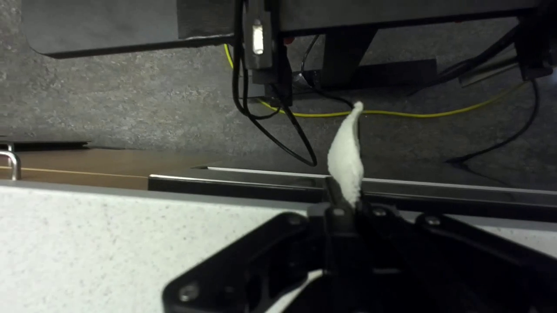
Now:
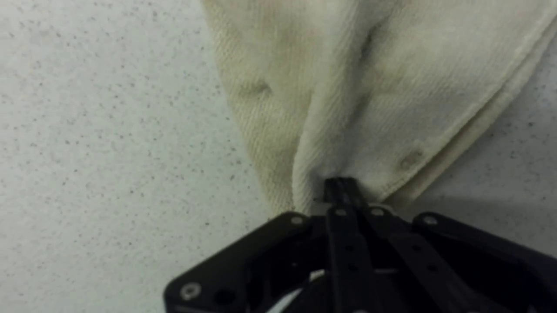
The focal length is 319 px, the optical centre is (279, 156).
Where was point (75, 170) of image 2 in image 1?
out of view
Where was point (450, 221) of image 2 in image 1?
on the gripper
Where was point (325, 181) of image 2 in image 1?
moved
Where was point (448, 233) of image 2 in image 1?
on the gripper
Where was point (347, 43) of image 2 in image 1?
out of view
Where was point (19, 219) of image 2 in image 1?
out of view
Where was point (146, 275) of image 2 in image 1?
out of view
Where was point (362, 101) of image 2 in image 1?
out of view
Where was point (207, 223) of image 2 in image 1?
out of view
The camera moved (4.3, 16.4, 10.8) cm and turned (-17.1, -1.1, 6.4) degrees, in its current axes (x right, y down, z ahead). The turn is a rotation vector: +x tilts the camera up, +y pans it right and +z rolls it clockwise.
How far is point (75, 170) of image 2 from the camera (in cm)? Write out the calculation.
In image 1: out of view, so can't triangulate
Depth ≈ 19.5 cm
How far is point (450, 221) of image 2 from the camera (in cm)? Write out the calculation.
In image 1: it moves with the camera, so can't triangulate
Depth ≈ 11.9 cm
